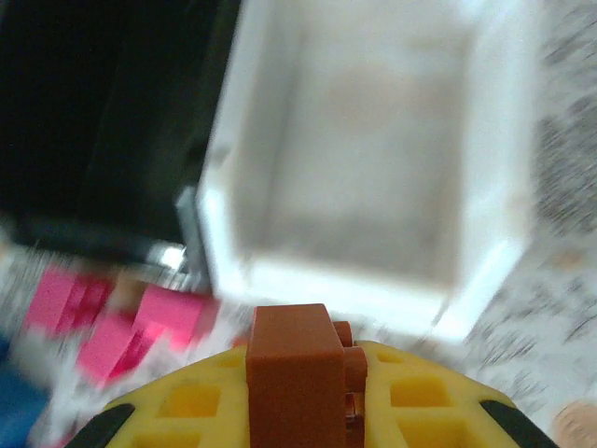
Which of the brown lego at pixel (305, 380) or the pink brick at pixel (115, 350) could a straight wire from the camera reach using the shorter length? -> the brown lego
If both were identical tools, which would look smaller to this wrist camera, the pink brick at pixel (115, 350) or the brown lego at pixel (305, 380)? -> the pink brick
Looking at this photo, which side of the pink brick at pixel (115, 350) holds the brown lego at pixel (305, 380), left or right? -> right
